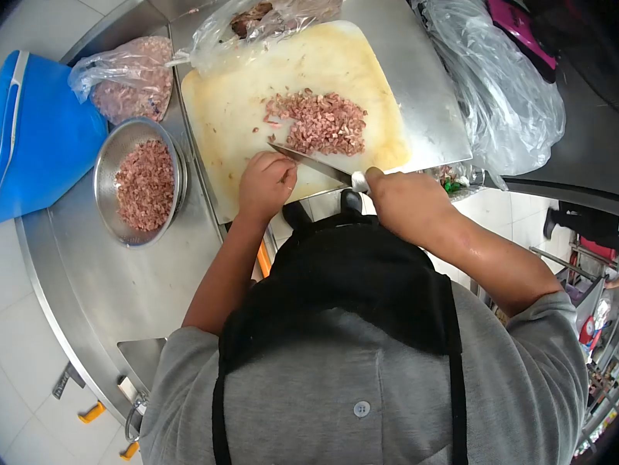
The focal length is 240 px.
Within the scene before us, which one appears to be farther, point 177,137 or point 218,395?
point 177,137

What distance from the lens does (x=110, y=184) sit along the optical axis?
0.384 metres

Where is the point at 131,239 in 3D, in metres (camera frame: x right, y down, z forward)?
(-0.360, 0.010, 0.385)

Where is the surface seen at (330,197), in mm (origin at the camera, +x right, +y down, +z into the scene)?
(112, -184, 1248)

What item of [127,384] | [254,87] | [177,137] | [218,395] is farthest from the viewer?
[127,384]

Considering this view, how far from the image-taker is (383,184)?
0.267m

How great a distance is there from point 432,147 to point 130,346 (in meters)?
1.054

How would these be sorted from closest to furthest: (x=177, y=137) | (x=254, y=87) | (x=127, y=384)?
(x=254, y=87) < (x=177, y=137) < (x=127, y=384)

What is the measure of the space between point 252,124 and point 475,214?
156.0 centimetres

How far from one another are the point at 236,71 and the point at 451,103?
0.469m

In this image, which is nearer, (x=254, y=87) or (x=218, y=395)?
(x=218, y=395)

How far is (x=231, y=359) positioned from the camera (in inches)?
7.73

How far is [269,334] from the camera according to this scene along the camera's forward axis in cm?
22.2

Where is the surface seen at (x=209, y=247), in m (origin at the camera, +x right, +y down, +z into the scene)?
(-0.225, 0.034, 0.507)

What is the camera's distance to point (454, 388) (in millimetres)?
120

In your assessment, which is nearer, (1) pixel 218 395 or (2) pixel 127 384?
(1) pixel 218 395

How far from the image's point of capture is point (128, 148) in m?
0.381

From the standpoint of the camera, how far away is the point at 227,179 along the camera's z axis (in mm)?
420

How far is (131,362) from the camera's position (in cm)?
57.4

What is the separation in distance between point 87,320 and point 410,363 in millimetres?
944

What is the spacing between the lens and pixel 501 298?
0.705 feet

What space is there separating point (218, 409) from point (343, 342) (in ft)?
0.419

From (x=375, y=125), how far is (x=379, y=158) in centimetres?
6.4
